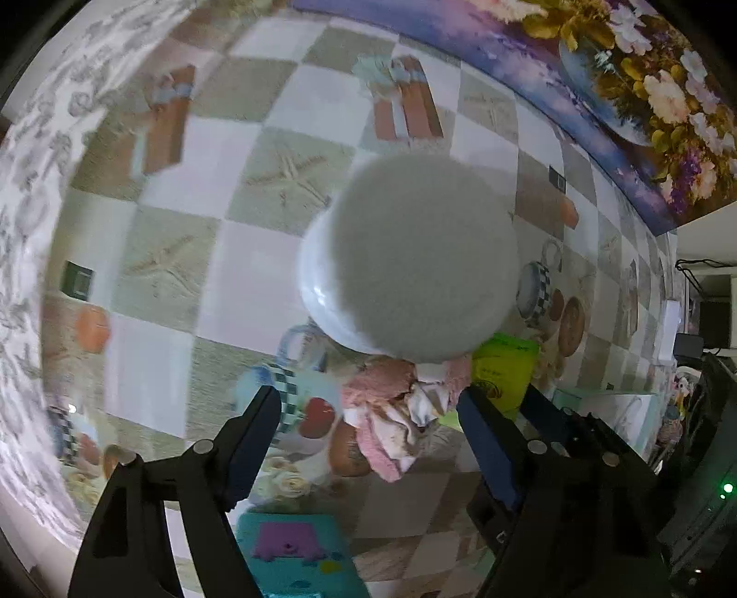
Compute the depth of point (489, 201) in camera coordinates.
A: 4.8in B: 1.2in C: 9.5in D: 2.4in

D

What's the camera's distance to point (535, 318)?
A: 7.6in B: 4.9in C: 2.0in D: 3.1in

A

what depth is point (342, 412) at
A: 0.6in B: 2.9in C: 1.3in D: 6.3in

D

